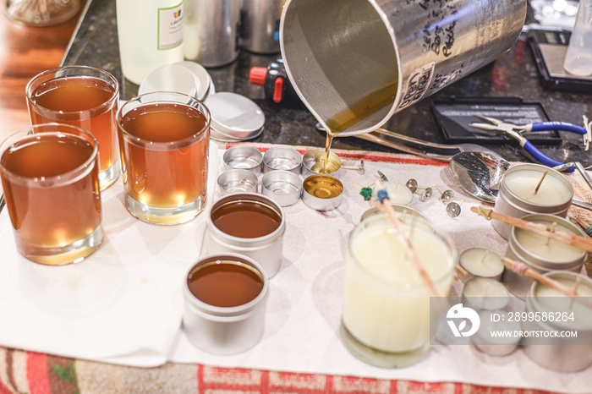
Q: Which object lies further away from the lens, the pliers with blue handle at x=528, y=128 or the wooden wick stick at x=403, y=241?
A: The farther one is the pliers with blue handle.
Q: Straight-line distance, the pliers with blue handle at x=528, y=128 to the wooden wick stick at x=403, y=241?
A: Roughly 13.1 in.
